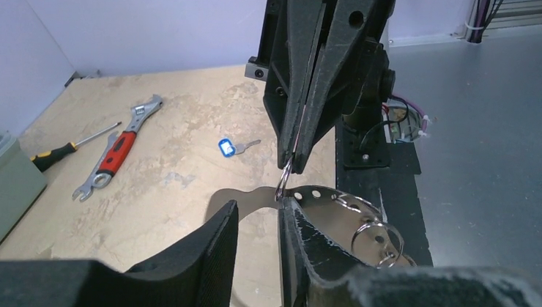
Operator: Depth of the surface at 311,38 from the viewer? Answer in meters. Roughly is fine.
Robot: It's about 0.16 m away.
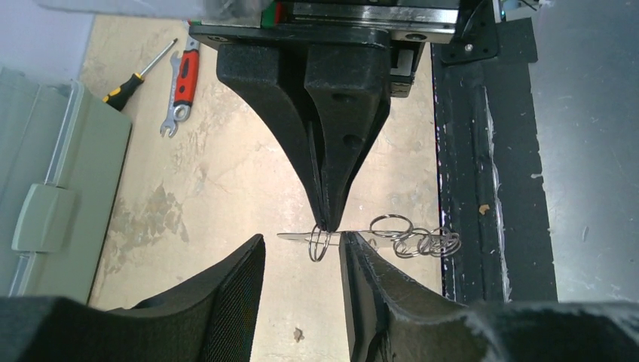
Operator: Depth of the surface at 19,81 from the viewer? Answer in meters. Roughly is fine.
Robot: It's about 0.44 m away.
